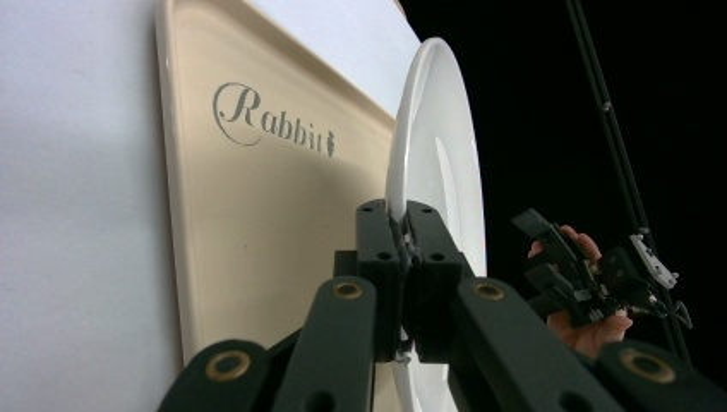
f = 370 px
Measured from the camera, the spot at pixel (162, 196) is 0.129 metres away.
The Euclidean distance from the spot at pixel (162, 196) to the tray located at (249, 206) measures 0.043 metres.
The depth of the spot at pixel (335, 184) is 0.250 metres.
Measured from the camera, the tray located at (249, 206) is 0.168 metres away.
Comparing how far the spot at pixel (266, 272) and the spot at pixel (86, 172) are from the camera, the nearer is the spot at pixel (86, 172).
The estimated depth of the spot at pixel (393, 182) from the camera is 0.132 metres.
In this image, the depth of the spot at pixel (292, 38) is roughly 0.217 metres.
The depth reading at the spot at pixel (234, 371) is 0.053 metres.
